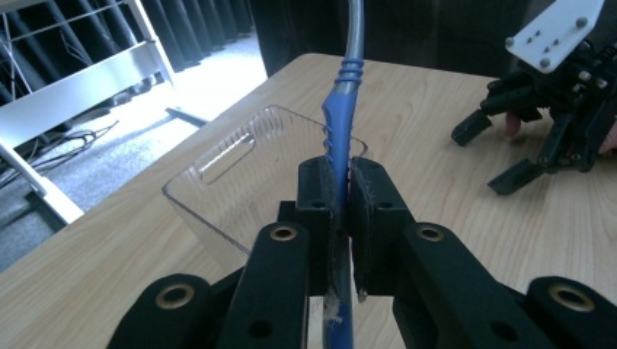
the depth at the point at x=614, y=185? 0.293 meters
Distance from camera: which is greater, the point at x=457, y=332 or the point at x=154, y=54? the point at x=154, y=54
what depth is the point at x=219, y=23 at 2.370 meters
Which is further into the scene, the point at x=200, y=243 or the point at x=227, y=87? the point at x=227, y=87
